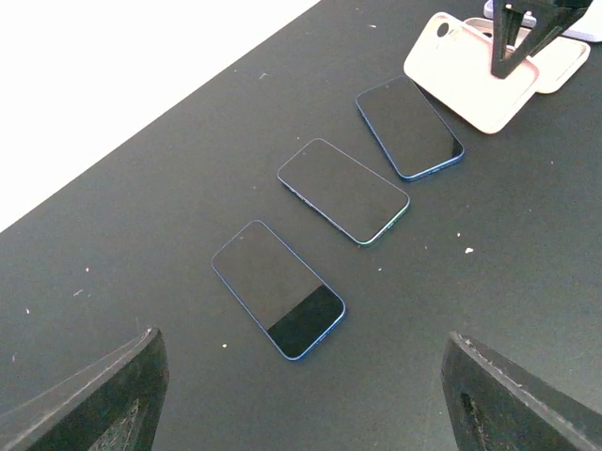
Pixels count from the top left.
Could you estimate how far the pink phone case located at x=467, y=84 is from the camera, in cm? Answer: Close to 39.9 cm.
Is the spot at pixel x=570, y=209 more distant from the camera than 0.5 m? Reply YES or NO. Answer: NO.
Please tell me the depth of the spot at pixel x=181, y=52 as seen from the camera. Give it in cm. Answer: Estimated at 55.2 cm.
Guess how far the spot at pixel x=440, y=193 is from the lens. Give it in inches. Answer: Its depth is about 14.4 in.
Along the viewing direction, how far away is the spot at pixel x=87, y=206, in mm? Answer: It's 515 mm away.
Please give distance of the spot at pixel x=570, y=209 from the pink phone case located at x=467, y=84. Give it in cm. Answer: Straight line: 17.0 cm.
